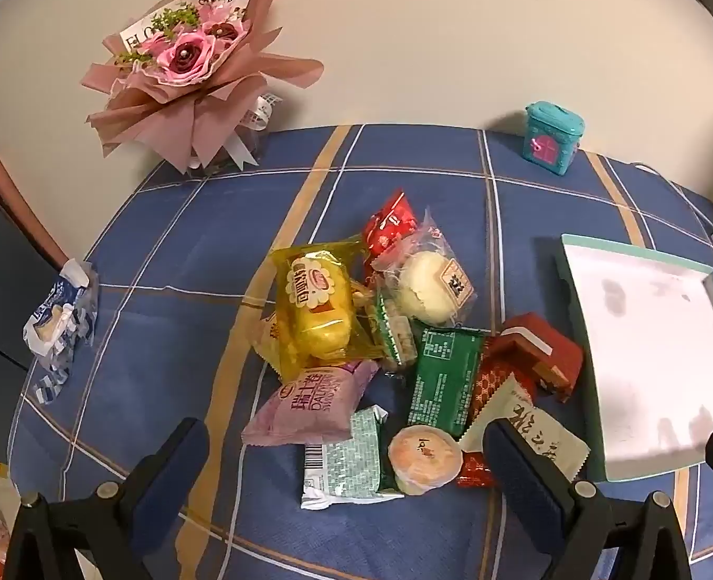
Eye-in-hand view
Along the camera's viewing axis, the spot at pixel (x=258, y=141) is 49.2 centimeters out.
The direct distance between the spot at pixel (x=258, y=141) and the spot at pixel (x=397, y=91) works out to 24.4 centimeters.
Measured from the camera, the spot at pixel (x=365, y=290) is 22.7 centimeters away.
As far as I can tell, the spot at pixel (x=170, y=456) is 6.7 centimeters from the camera.
Seen from the camera, the spot at pixel (x=297, y=339) lies at a depth of 20.7 centimeters.
Comparing how far the spot at pixel (x=177, y=106) and the spot at pixel (x=290, y=499) are from the camera, the nearer is the spot at pixel (x=290, y=499).
